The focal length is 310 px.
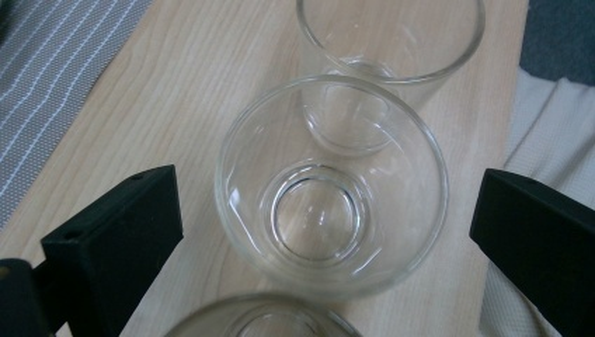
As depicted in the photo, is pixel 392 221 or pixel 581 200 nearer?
pixel 392 221

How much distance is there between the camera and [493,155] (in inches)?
7.46

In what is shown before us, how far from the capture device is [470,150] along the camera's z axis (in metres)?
0.19

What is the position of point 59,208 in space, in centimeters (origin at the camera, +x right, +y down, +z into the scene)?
(-14.1, 2.3, 17.8)

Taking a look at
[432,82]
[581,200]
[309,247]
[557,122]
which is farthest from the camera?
[557,122]

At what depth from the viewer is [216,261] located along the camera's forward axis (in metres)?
0.17

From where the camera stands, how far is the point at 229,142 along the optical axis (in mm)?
187

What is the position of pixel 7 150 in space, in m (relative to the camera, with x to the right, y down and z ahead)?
(-0.181, -0.011, 0.188)

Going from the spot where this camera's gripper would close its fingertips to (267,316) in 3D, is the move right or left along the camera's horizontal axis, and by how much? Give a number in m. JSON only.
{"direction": "left", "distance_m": 0.025}

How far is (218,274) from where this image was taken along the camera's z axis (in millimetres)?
168

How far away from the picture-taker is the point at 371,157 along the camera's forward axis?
185 millimetres

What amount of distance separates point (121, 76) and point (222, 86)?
0.07 meters

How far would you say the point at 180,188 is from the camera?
0.599ft

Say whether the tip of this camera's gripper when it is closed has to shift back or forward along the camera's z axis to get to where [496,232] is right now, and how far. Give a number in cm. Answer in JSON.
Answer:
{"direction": "back", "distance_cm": 3.3}

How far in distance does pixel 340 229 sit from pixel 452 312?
7.3 cm

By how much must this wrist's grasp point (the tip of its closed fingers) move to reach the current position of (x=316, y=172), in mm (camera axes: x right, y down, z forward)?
(2, -6, 70)

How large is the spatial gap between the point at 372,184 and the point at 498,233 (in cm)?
10.3

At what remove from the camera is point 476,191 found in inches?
7.19

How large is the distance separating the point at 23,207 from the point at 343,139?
0.19 m

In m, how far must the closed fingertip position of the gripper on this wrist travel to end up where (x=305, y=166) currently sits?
0.07

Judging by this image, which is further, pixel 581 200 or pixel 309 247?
pixel 581 200

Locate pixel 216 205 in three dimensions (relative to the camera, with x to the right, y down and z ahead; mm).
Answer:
(-47, 22, 178)

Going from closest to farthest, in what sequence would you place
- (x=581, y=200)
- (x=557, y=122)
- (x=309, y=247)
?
1. (x=309, y=247)
2. (x=581, y=200)
3. (x=557, y=122)

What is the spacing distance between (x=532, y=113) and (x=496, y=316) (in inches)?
5.97

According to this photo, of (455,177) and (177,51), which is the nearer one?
(455,177)

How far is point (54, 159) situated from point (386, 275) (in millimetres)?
211

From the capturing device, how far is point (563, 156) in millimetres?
215
